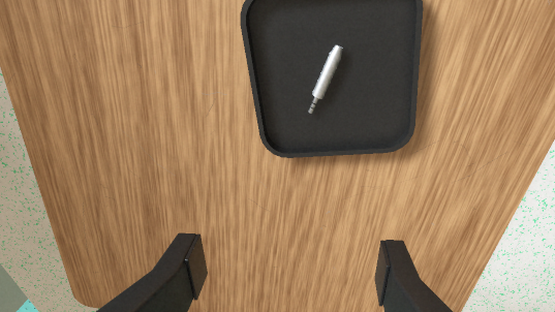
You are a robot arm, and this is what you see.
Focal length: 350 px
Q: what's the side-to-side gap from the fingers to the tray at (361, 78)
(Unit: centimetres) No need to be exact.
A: 4 centimetres right
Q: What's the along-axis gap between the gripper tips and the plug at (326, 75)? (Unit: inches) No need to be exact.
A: 5 inches
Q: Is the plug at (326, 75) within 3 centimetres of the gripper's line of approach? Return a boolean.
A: false
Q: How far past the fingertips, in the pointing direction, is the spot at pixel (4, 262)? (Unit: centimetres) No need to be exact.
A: 16 centimetres
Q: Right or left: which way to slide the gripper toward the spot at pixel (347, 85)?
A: right
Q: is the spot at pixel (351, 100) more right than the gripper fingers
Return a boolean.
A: true
